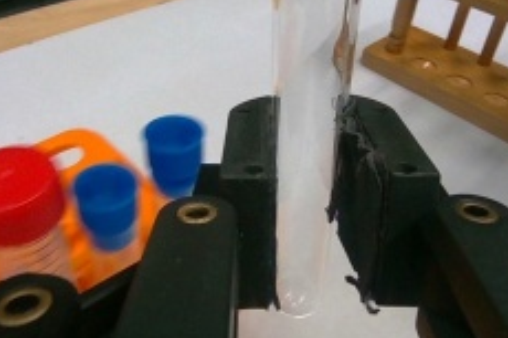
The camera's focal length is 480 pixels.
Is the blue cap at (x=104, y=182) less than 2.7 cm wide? yes
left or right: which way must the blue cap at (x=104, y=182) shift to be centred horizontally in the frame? right
